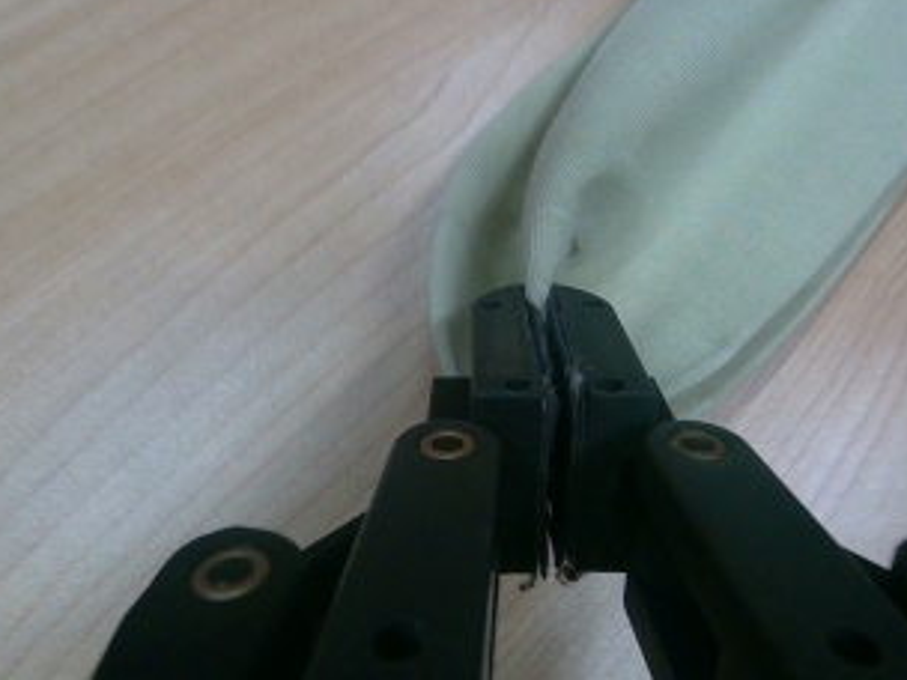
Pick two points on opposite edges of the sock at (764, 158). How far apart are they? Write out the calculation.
Real size ≈ 7.1 cm
Endpoints: (622, 19), (858, 251)
Size in the image = √((858 - 622)² + (251 - 19)²) = 331 px
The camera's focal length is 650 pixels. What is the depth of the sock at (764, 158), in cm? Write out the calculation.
Depth = focal length · real size / size in the image = 650 · 7.1 / 331 = 13.9 cm
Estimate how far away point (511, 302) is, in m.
0.102
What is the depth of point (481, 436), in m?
0.073
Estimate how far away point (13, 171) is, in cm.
14.1
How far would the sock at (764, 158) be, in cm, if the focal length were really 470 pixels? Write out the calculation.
Depth = focal length · real size / size in the image = 470 · 7.1 / 331 = 10.1 cm
